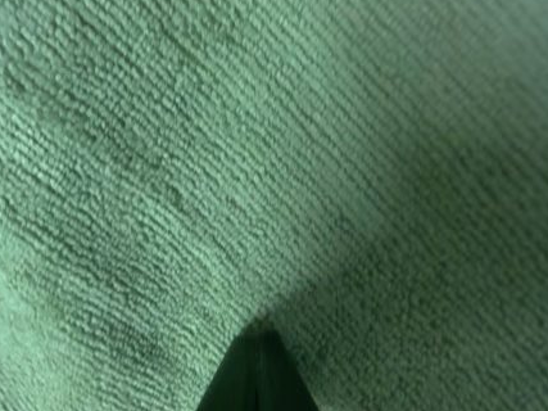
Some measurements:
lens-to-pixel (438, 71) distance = 73 mm
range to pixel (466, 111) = 73 mm
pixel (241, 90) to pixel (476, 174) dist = 45 mm
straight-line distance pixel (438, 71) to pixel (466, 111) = 8 mm
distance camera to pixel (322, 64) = 75 mm
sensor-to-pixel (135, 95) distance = 81 mm
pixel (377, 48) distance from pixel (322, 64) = 10 mm
